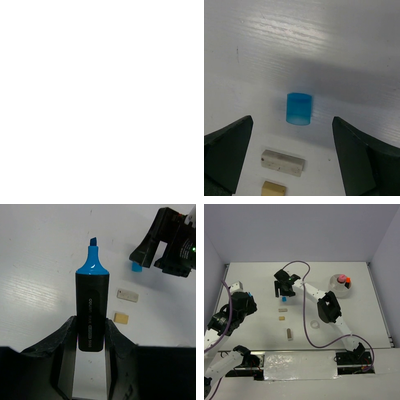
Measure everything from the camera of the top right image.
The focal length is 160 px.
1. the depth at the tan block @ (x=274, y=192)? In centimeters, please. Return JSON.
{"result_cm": 22.7}
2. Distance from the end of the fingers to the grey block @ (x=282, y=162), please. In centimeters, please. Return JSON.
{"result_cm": 8.4}
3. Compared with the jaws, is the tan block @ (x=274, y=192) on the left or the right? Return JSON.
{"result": "left"}
